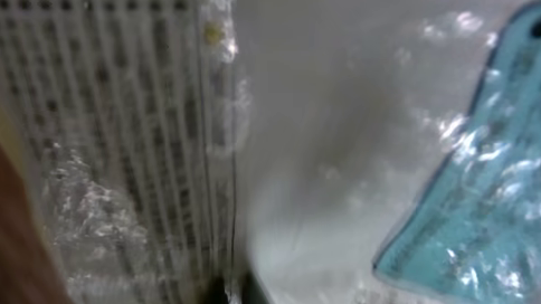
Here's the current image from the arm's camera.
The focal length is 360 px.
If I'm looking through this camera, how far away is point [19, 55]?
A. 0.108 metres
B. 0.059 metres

A.

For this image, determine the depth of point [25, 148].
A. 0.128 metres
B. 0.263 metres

A.

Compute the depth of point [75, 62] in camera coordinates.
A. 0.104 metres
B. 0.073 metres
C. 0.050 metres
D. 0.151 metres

A.

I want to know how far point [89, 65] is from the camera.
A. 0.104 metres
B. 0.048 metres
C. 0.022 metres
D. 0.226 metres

A.

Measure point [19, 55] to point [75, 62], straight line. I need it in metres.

0.021 metres

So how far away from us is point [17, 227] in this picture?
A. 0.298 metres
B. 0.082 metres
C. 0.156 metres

C.

